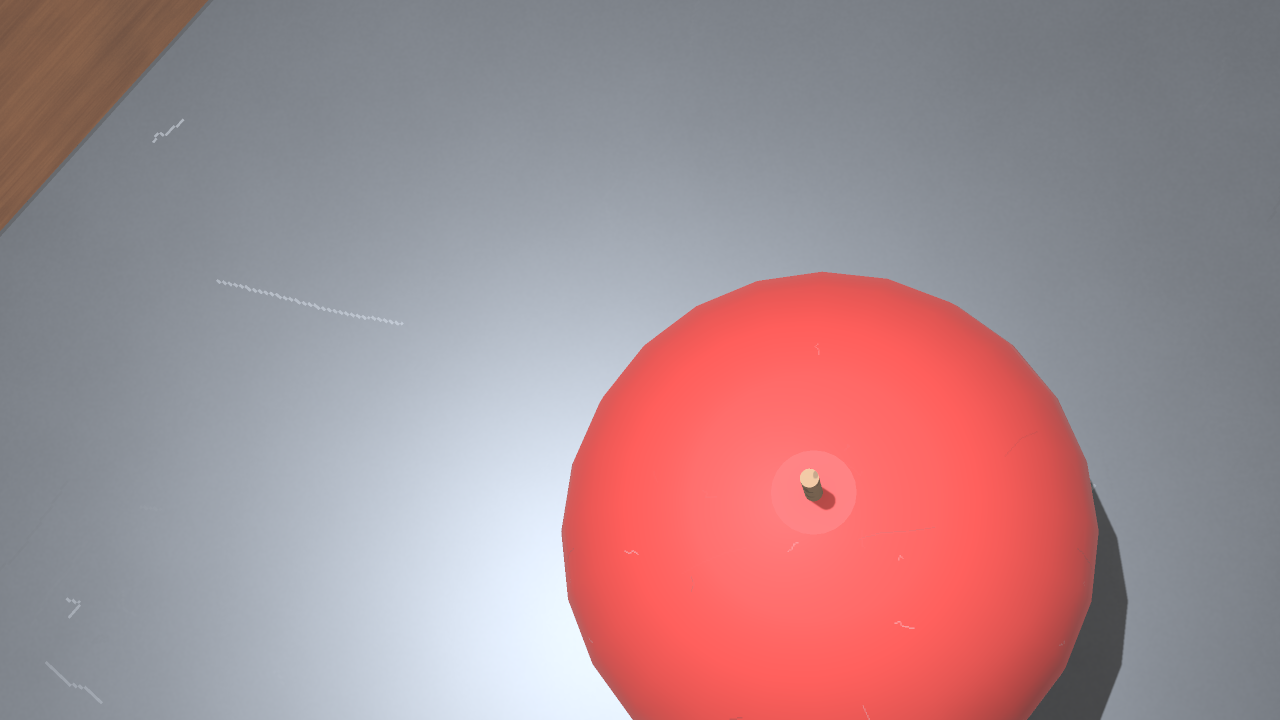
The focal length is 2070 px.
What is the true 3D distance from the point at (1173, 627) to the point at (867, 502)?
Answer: about 9 cm
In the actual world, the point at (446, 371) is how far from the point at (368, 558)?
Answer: about 4 cm
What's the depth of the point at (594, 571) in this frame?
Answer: about 30 cm
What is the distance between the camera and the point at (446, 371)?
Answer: about 37 cm
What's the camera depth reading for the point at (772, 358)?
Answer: about 29 cm
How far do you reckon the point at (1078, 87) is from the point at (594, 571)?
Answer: about 14 cm
